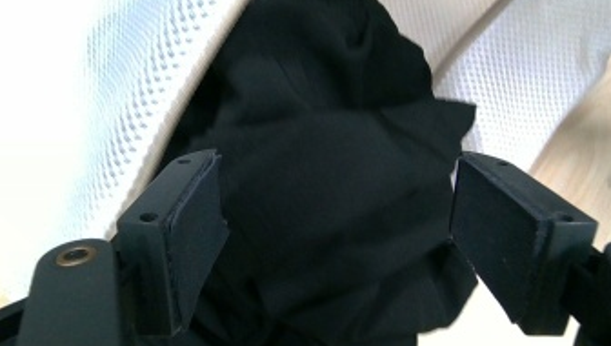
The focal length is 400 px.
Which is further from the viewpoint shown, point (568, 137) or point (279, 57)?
point (568, 137)

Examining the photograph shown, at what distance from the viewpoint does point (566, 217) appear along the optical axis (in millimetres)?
74

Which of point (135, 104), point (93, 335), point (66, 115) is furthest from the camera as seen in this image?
point (66, 115)

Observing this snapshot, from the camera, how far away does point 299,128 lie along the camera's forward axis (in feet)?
0.543

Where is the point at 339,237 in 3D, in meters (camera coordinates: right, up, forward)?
(0.014, -0.027, 0.165)

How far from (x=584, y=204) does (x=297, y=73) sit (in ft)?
0.690

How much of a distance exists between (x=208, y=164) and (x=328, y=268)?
0.082m

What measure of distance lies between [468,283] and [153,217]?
17.2cm

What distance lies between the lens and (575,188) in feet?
0.838

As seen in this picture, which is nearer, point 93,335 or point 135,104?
point 93,335

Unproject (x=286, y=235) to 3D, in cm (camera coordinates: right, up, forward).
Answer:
(-0.8, -2.5, 15.9)

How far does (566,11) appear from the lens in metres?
0.242

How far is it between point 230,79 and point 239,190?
4.6 centimetres

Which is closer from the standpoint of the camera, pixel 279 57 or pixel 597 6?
pixel 279 57

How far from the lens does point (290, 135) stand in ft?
0.537

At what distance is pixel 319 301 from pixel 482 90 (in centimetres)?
17.9

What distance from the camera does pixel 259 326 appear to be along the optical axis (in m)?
0.166

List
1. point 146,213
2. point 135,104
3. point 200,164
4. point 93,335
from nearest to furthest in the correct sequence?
point 93,335, point 146,213, point 200,164, point 135,104

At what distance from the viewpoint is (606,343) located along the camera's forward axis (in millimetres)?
65

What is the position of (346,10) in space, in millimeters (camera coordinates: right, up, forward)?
(20, 78, 190)

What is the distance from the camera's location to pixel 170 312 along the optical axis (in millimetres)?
78

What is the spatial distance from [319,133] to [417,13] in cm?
16.7

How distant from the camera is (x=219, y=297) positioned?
16.4cm
